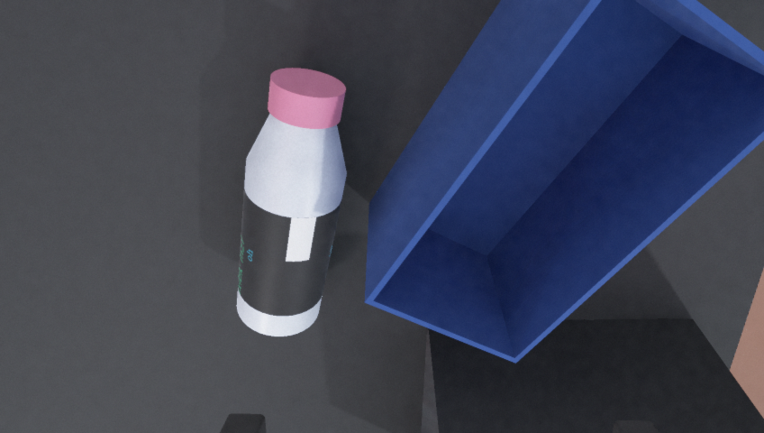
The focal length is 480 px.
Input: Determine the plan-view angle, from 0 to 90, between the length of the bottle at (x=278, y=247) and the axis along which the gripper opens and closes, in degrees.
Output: 77 deg
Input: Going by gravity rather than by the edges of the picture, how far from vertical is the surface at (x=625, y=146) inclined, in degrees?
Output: 0 deg
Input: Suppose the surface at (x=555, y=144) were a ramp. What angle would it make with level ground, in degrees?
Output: 0 deg
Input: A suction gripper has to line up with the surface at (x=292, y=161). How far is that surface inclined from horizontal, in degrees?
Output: 20 deg
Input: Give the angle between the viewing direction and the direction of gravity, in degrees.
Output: 35 deg
